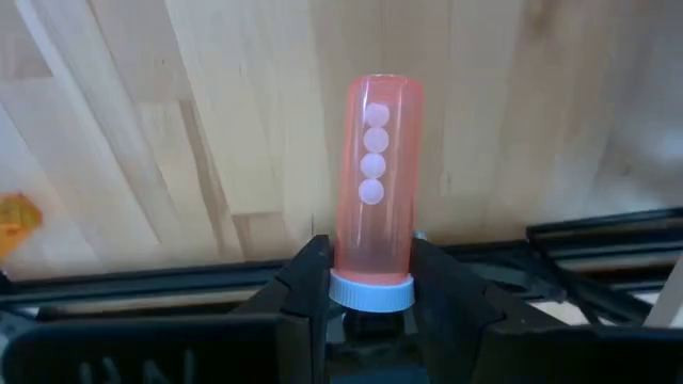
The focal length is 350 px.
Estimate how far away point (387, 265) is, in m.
0.095
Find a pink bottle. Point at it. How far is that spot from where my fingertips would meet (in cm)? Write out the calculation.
Where the fingertips would meet: pixel (376, 255), depth ≈ 11.0 cm
Pink bottle: pixel (370, 284), depth ≈ 9.2 cm
Forward = object depth − fingertip depth = 9.2 − 11.0 = -1.8 cm
Right of the fingertips ≈ -0.3 cm
Down from the fingertips ≈ 0.5 cm
Total distance = √(forward² + right² + down²) = √((-1.8)² + (-0.3)² + 0.5²) = 1.9 cm
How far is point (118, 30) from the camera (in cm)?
22.8
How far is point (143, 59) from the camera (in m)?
0.238
